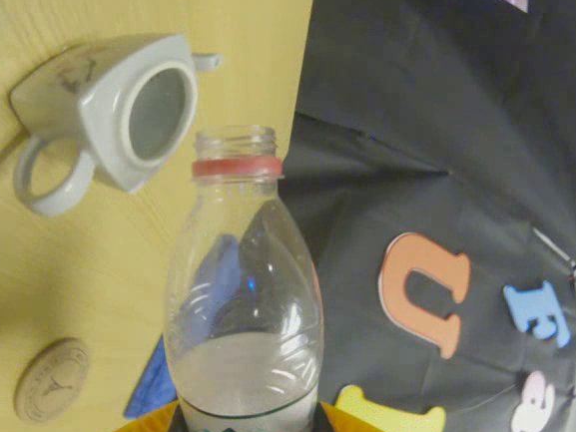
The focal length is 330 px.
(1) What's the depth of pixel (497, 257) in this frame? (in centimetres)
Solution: Depth: 81.6 centimetres.
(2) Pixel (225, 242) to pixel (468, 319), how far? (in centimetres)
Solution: That's roughly 81.6 centimetres.
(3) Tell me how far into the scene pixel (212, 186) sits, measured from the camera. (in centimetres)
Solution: About 9.5 centimetres.
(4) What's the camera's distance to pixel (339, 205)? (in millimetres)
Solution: The camera is 771 millimetres from pixel (339, 205).
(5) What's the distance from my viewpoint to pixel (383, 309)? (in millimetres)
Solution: Looks like 660 millimetres.
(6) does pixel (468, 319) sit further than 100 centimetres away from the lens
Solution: No.
